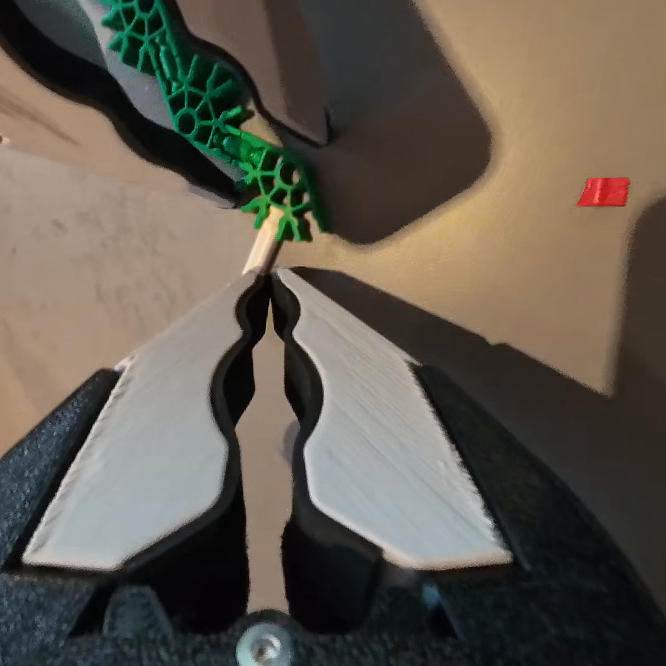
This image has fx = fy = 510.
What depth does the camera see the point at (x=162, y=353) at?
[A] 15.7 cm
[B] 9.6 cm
[B]

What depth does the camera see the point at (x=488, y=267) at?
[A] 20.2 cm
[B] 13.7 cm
[B]

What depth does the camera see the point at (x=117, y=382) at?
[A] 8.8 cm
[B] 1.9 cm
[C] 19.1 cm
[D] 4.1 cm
[A]

